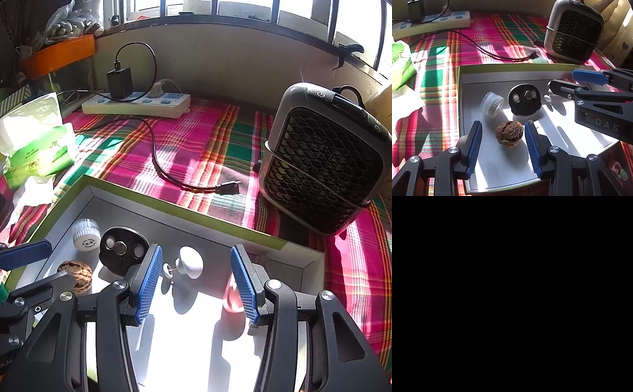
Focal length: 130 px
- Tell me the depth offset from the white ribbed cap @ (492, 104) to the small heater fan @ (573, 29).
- About 2.7 in.
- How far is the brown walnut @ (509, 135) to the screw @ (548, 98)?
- About 3.5 in.
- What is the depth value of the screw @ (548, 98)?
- About 7.5 in.
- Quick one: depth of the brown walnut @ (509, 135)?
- About 5.0 in.
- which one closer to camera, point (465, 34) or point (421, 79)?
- Point (421, 79).
